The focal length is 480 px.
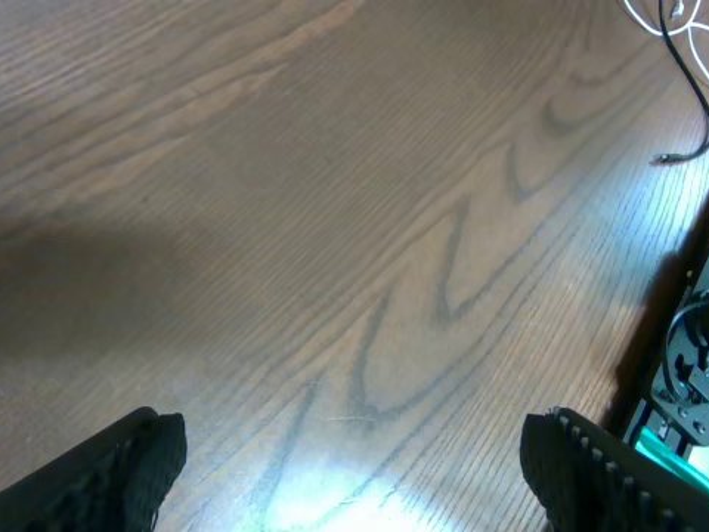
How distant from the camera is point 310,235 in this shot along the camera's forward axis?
0.350 metres

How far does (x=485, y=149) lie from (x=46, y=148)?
33.9cm

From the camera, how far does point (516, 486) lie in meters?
0.344

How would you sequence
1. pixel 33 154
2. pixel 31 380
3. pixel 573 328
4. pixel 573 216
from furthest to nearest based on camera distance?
pixel 573 216 → pixel 573 328 → pixel 33 154 → pixel 31 380

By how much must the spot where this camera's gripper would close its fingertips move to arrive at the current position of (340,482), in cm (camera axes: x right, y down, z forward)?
(-0.8, 10.5, 21.1)

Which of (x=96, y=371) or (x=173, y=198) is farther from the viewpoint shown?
(x=173, y=198)

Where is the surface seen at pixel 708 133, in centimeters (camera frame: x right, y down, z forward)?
(40.6, -15.2, 54.3)

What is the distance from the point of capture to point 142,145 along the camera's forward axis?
0.330 metres

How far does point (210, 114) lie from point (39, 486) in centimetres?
32.8

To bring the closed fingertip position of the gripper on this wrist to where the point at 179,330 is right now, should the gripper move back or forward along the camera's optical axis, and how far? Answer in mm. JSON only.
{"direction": "forward", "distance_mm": 207}

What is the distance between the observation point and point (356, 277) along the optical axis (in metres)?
0.352

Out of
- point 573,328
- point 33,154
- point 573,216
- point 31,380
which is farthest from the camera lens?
point 573,216

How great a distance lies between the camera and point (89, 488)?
70mm

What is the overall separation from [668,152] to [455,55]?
26.0 cm

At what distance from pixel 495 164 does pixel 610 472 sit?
0.385 metres

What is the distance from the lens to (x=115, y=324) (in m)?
0.292

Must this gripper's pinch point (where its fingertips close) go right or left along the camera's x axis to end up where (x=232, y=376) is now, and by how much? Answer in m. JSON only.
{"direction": "left", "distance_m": 0.077}

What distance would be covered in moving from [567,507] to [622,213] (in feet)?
1.461

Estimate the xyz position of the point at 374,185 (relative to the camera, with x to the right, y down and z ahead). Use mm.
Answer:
(16, -64, 380)

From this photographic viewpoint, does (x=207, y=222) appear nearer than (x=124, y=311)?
No

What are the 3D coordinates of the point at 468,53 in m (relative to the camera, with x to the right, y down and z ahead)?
(0.109, -0.203, 0.457)

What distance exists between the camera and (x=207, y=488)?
0.282m

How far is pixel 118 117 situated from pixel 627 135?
18.85 inches

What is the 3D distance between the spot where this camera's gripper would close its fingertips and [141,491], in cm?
4.0

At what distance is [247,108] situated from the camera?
36.4cm

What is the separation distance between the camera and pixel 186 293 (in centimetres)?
31.0
